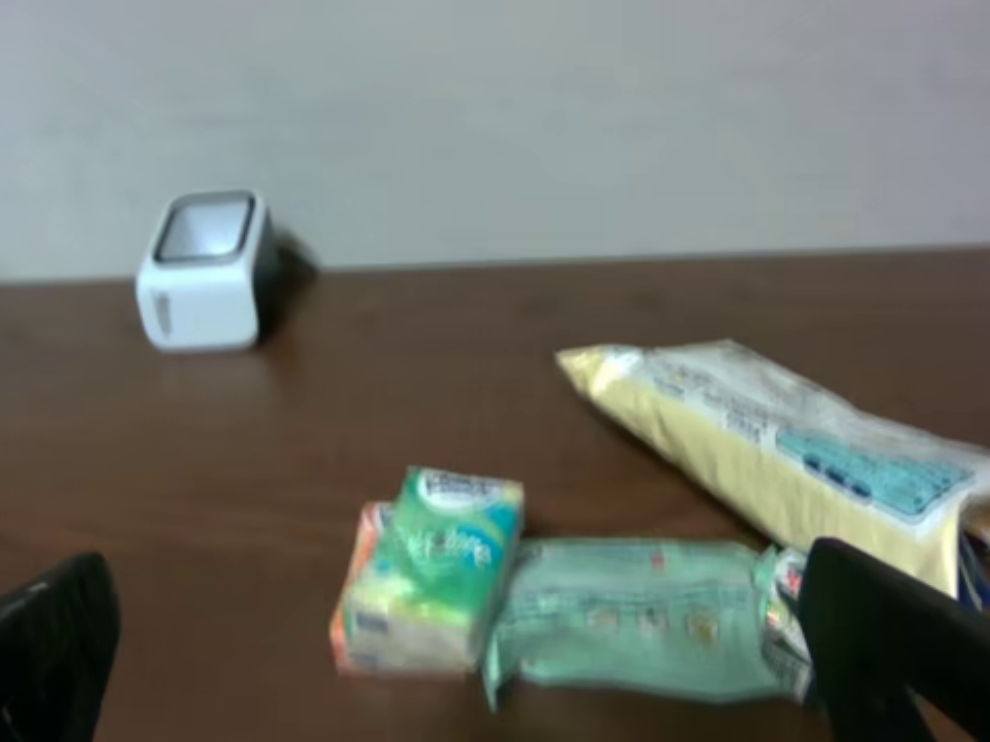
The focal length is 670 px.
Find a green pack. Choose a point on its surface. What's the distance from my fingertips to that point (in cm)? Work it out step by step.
Where the fingertips would meet: pixel (446, 614), depth: about 9.5 cm
Green pack: pixel (438, 547), depth: about 25.4 cm
Ahead = object depth - fingertip depth = 25.4 - 9.5 = 15.9 cm
Right of the fingertips: about -0.3 cm
Down from the fingertips: about 3.3 cm
Total distance = sqrt(ahead^2 + right^2 + down^2) = sqrt(15.9^2 + (-0.3)^2 + 3.3^2) = 16.2 cm
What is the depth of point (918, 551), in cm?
22.4
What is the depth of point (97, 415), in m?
0.453
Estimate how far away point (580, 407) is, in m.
0.415
